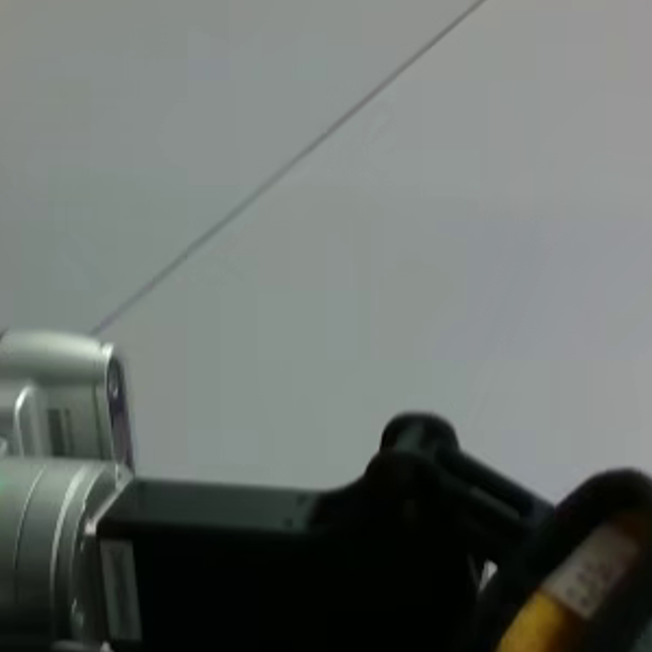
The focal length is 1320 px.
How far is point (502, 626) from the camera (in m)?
0.263
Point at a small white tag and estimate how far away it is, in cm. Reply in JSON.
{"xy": [596, 563], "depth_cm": 26.2}
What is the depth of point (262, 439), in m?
0.776
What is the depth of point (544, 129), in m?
0.851
